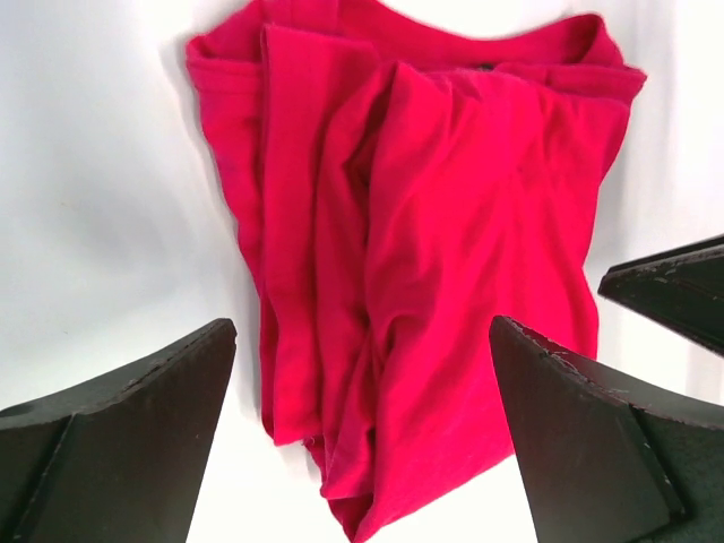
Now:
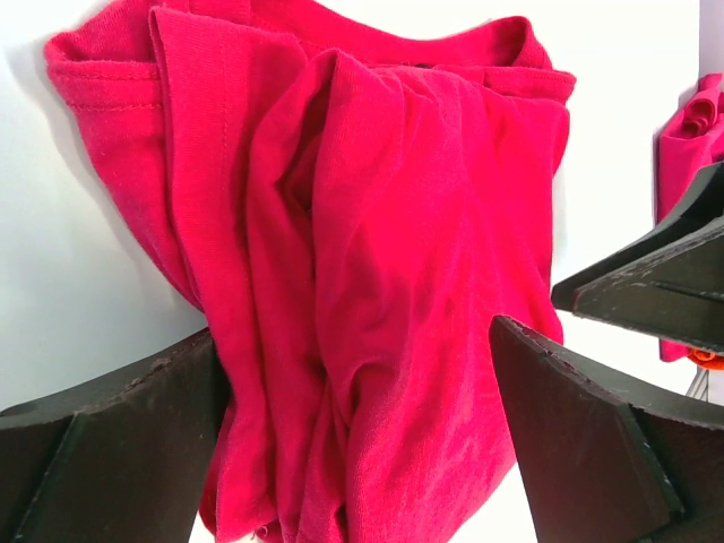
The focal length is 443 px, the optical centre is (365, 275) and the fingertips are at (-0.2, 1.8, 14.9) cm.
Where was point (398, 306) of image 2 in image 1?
[435, 272]
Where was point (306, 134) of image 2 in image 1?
[370, 125]
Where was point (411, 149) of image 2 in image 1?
[456, 143]
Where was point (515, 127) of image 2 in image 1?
[567, 124]
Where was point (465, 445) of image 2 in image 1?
[488, 399]
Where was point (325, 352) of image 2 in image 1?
[369, 301]
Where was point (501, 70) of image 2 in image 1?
[564, 69]
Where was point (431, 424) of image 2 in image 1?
[456, 376]
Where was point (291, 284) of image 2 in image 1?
[346, 246]
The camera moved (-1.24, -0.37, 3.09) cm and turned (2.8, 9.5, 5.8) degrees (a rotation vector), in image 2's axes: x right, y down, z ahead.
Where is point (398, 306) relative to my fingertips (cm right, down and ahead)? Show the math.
Match in image 1: (435, 272)
Lens distortion: small
With the camera's turn undone = (435, 272) rotated by (-2.8, -9.5, -5.8) degrees = (362, 290)
Parallax in x = 362 - 398 = -36 px
Pixels from centre = 362 - 365 = -3 px
Depth = (focal length · move right - pixels from centre · move ahead) / parallax = (443 · (-1.24) - (-3) · 3.09) / (-36) = (-549.32 - (-9.27)) / (-36) = -540.05 / (-36) = 15.0 cm
Right of the camera = (x - centre x) · depth / focal length = (398 - 365) · 15.0 / 443 = 1.1 cm
Down from the camera = (y - centre y) · depth / focal length = (306 - 275) · 15.0 / 443 = 1.0 cm
Offset = (right, down, depth) - fingertips = (1.1, 1.0, 15.0) - (-0.2, 1.8, 14.9) = (1.3, -0.8, 0.1) cm
Would the fingertips close on that exact spot? maybe
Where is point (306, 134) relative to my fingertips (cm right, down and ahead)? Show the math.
Match in image 1: (370, 125)
Lens distortion: small
With the camera's turn undone = (370, 125) rotated by (-2.8, -9.5, -5.8) degrees = (282, 151)
Parallax in x = 282 - 306 = -24 px
Pixels from centre = 282 - 365 = -83 px
Depth = (focal length · move right - pixels from centre · move ahead) / parallax = (443 · (-1.24) - (-83) · 3.09) / (-24) = (-549.32 - (-256.47)) / (-24) = -292.85 / (-24) = 12.2 cm
Right of the camera = (x - centre x) · depth / focal length = (306 - 365) · 12.2 / 443 = -1.6 cm
Down from the camera = (y - centre y) · depth / focal length = (134 - 275) · 12.2 / 443 = -3.9 cm
Offset = (right, down, depth) - fingertips = (-1.6, -3.9, 12.2) - (-0.2, 1.8, 14.9) = (-1.4, -5.7, -2.7) cm
Would the fingertips close on that exact spot? no
